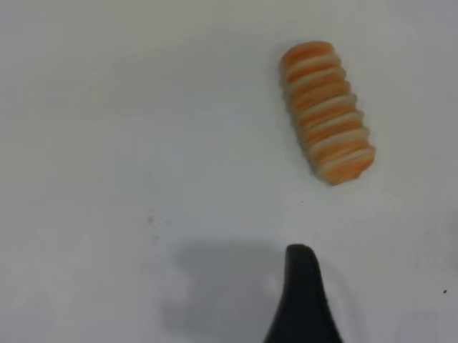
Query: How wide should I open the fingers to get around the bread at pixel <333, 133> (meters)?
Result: Width-wise, the bread at pixel <333, 133> comes in at 0.063 m.
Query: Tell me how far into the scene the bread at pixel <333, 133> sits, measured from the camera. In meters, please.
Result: The estimated depth of the bread at pixel <333, 133> from the camera is 0.422 m.
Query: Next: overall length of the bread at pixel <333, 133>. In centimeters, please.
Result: The object referred to as the bread at pixel <333, 133> is roughly 14.7 cm long.
